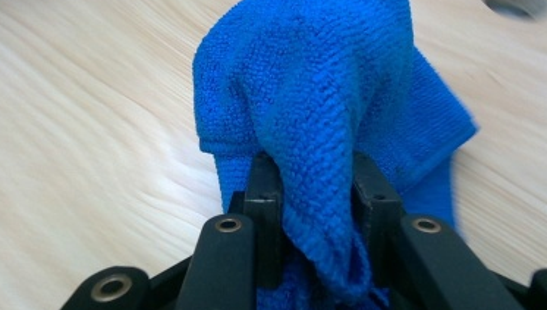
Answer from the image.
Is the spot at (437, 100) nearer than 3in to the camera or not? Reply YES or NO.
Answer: NO
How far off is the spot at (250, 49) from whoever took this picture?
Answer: 3.8in
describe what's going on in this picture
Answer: a black gripper is pinching a bright blue, textured cloth between its two fingers. behind it is a pale surface with a wood-grain look, a bit blurred. part of a greyish object peeks in at the top right corner.
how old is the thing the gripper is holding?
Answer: i can't tell its age from a photo.
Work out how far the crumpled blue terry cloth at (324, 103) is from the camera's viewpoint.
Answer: 3.2in
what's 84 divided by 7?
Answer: it's 12
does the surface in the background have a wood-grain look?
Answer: yes, it's pale with wood-like streaks.
